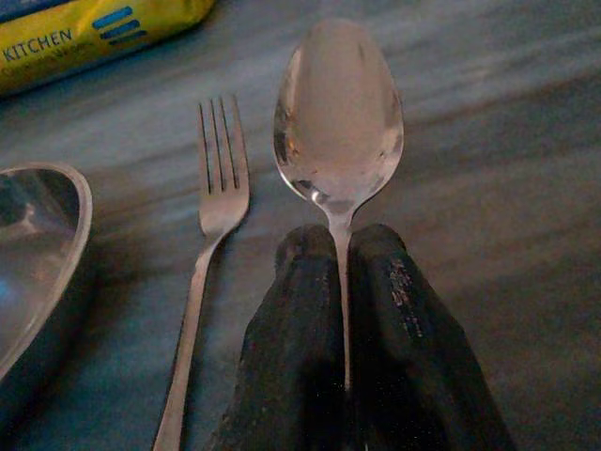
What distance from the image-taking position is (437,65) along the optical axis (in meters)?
0.185

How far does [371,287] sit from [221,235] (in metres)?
0.089

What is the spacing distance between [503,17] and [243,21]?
201mm

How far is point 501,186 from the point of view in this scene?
0.127 meters

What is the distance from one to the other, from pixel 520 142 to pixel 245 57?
0.191 m

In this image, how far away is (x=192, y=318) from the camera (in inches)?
4.96

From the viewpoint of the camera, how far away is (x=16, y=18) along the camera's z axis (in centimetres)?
31.2

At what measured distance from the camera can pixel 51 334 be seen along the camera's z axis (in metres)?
0.117

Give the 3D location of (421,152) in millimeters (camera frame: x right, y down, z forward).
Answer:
(46, -26, 148)

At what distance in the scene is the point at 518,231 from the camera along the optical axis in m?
0.114

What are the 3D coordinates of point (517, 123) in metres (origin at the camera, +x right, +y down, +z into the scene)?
(0.081, -0.036, 0.143)

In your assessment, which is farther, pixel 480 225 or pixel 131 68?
pixel 131 68

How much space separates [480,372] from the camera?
6.3 centimetres

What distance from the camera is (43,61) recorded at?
31.5 centimetres

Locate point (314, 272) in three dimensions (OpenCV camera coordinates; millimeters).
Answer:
(2, 10, 73)

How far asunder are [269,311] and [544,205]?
0.096 metres

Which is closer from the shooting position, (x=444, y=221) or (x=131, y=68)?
(x=444, y=221)

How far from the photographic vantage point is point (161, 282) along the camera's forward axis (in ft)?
0.470

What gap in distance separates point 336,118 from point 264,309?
7.2cm

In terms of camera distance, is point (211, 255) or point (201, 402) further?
point (211, 255)

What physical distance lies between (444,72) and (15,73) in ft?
1.127

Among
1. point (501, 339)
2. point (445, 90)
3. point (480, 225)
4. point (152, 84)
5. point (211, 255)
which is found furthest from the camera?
point (152, 84)

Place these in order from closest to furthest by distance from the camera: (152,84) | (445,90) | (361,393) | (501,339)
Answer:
(361,393) < (501,339) < (445,90) < (152,84)
